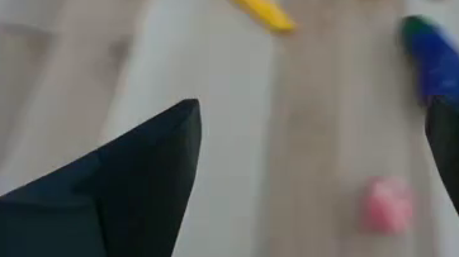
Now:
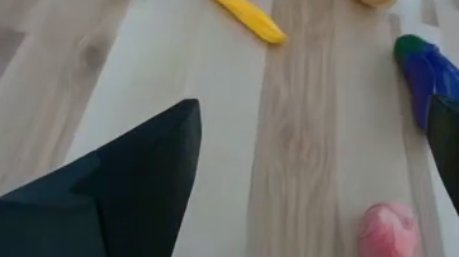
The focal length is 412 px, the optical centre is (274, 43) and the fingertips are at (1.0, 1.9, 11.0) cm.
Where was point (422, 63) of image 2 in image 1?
[426, 45]
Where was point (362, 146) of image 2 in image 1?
[365, 124]
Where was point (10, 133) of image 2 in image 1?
[54, 127]
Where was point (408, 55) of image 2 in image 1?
[413, 36]
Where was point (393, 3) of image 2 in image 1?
out of view
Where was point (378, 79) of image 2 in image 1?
[383, 59]
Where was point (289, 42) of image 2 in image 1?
[298, 28]
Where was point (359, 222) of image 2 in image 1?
[360, 194]
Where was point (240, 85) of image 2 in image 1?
[251, 74]
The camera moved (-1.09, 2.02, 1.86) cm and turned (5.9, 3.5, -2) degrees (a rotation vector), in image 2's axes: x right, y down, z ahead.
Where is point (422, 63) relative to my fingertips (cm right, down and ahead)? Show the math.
In image 1: (426, 45)
Lens distortion: small
Corrected for the turn = (426, 45) rotated by (-5.9, -3.5, 2) degrees = (398, 92)
Disparity in y = 92 - 63 = 29 px
Pixels from centre = 92 - 43 = 49 px
Depth = (focal length * move down - pixels from centre * move ahead) / disparity = (412 * 2.02 - 49 * 1.86) / 29 = (832.24 - 91.14) / 29 = 741.1 / 29 = 25.6 cm
Right of the camera = (x - centre x) * depth / focal length = (422 - 274) * 25.6 / 412 = 9.2 cm
Down from the camera = (y - centre y) * depth / focal length = (63 - 43) * 25.6 / 412 = 1.2 cm
From the fingertips = (right, down, depth) - fingertips = (9.2, 1.2, 25.6) - (1.0, 1.9, 11.0) = (8.2, -0.7, 14.6) cm
Between the fingers? no
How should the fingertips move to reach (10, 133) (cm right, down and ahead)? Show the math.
In image 1: (54, 127)
Lens distortion: small
Corrected for the turn = (54, 127) rotated by (-5.9, -3.5, 2) degrees = (10, 167)
Disparity in y = 167 - 133 = 34 px
Pixels from centre = 167 - 43 = 124 px
Depth = (focal length * move down - pixels from centre * move ahead) / disparity = (412 * 2.02 - 124 * 1.86) / 34 = (832.24 - 230.64) / 34 = 601.6 / 34 = 17.7 cm
Right of the camera ~ -11.5 cm
Down from the camera ~ 3.9 cm
From the fingertips = (right, down, depth) - fingertips = (-11.5, 3.9, 17.7) - (1.0, 1.9, 11.0) = (-12.5, 2.0, 6.7) cm
Between the fingers? no
